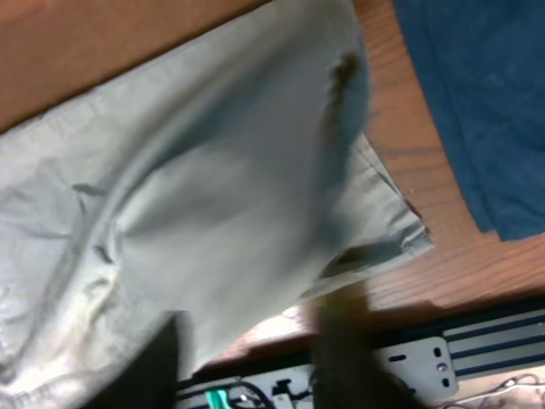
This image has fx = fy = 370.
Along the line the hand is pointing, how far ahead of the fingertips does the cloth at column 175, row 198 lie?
about 9 in

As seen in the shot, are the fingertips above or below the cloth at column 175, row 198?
below

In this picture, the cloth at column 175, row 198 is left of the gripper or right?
left

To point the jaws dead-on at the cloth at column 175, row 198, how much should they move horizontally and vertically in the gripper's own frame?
left: 3 in; down: 3 in

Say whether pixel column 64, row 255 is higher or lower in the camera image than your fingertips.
higher

